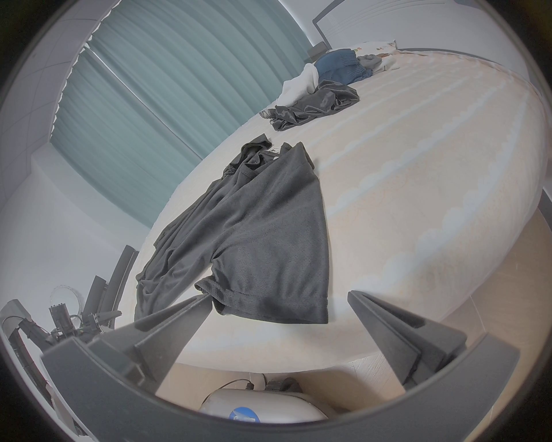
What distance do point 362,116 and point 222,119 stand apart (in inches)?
63.11

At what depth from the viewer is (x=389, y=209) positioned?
104mm

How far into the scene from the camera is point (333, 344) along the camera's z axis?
0.083 m

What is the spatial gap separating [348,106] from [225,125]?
1533 mm

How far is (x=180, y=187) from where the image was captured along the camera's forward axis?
111.0 centimetres

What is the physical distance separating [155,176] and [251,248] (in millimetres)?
2177

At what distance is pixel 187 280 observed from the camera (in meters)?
0.204

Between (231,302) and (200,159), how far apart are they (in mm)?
1856

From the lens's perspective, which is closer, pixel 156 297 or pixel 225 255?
pixel 225 255

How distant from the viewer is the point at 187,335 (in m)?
0.057

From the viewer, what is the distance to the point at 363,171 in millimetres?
141

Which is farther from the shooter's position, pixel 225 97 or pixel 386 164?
pixel 225 97

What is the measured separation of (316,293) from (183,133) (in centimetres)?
190.4

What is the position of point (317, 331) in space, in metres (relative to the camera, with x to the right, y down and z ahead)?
(0.031, 0.082, 0.093)

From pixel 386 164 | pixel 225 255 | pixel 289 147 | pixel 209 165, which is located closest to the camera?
pixel 386 164

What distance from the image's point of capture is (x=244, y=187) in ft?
0.697

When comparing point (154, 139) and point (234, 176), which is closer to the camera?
point (234, 176)

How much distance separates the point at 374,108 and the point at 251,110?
1527mm

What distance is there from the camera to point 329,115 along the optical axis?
0.268 m

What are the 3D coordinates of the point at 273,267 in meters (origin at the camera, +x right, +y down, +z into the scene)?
(-0.002, 0.043, 0.134)

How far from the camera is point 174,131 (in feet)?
4.225

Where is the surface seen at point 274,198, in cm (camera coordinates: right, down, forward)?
(-0.1, -2.8, 18.4)

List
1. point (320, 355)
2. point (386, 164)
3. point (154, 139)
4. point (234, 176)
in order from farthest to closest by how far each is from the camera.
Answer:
point (154, 139), point (234, 176), point (386, 164), point (320, 355)
